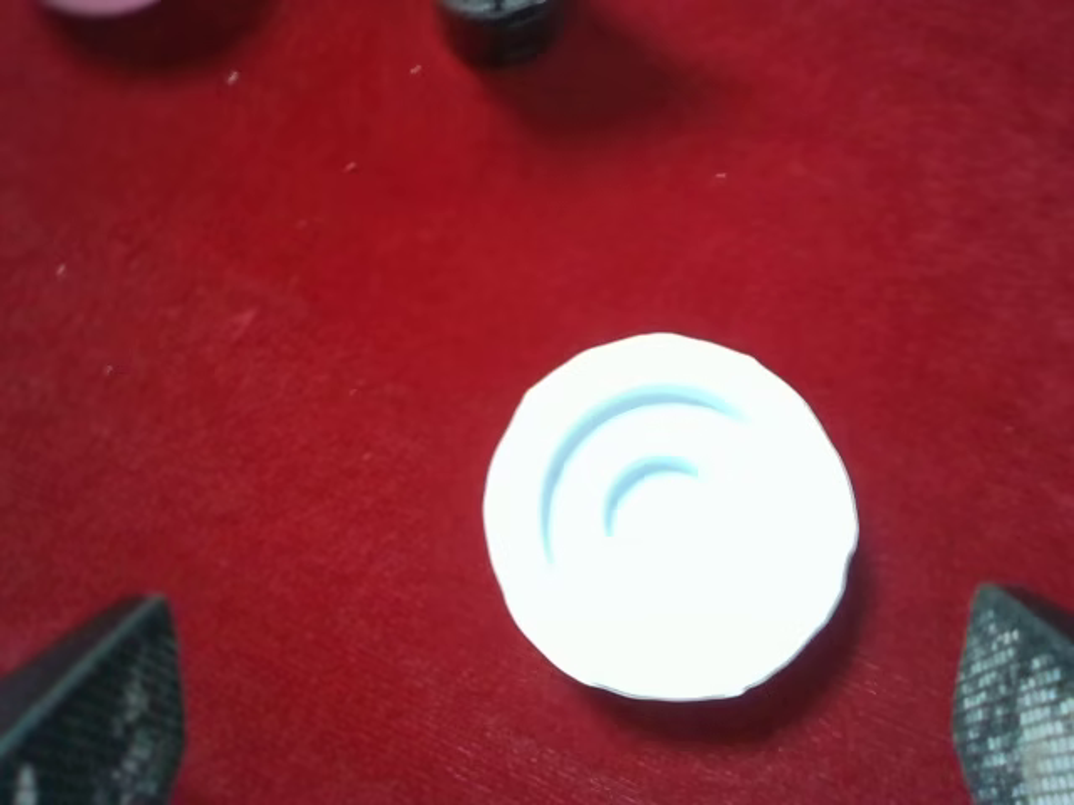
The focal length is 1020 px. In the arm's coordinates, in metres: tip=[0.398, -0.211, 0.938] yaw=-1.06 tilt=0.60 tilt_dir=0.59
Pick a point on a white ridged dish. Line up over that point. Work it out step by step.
White ridged dish: at (672, 514)
Going straight down, the gripper lands at: (557, 633)
Offset right in the picture ~ 0.034 m
Offset up in the picture ~ 0.035 m
Picture right, in the arm's axes = (cos(yaw), sin(yaw)) = (cos(-1.06), sin(-1.06)) = (0.489, -0.872)
Picture up, in the arm's axes = (-sin(yaw), cos(yaw)) = (0.872, 0.489)
Move = offset right * picture right + offset up * picture up = 0.034 * (0.489, -0.872) + 0.035 * (0.872, 0.489) = (0.047, -0.013) m
Goal = tip + move = (0.398, -0.211) + (0.047, -0.013) = (0.445, -0.224) m
Distance to move = sqrt(0.047**2 + (-0.013)**2) = 0.049 m
Already lined up (within 0.02 m)? 0.049 >= 0.02, so no
